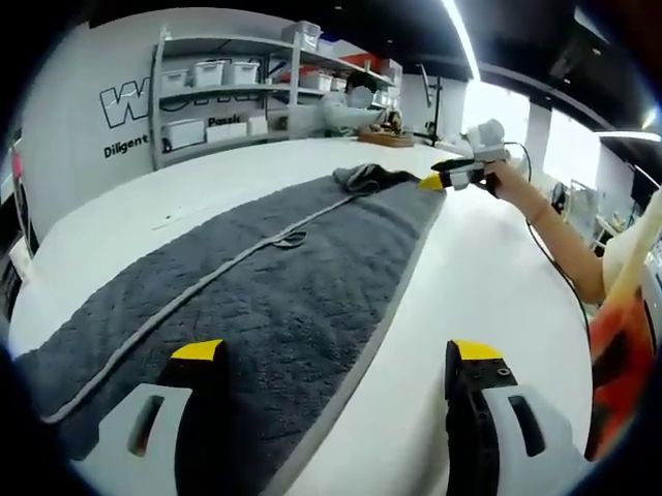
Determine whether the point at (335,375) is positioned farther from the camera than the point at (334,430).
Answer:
yes
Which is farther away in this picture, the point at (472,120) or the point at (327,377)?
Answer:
the point at (472,120)
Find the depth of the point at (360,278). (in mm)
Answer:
189 mm
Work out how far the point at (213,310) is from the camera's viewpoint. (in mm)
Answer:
143 mm
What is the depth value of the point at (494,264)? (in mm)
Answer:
224 mm
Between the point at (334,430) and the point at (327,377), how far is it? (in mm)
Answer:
34 mm
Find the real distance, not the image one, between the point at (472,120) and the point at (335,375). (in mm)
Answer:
5673 mm
